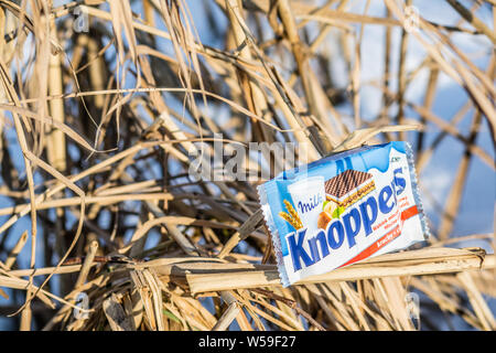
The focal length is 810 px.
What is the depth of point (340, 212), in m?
0.496
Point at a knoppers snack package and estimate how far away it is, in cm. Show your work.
Pixel: (344, 210)
Endpoints: (273, 236), (414, 183)
Apparent span = sqrt((414 - 273)**2 + (236 - 183)**2) = 151 px
Physical span ~ 9.2 cm
Depth = focal length * physical span / apparent span = 810 * 9.2 / 151 = 49.4 cm
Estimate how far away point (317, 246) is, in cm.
49.0
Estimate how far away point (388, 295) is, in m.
0.579
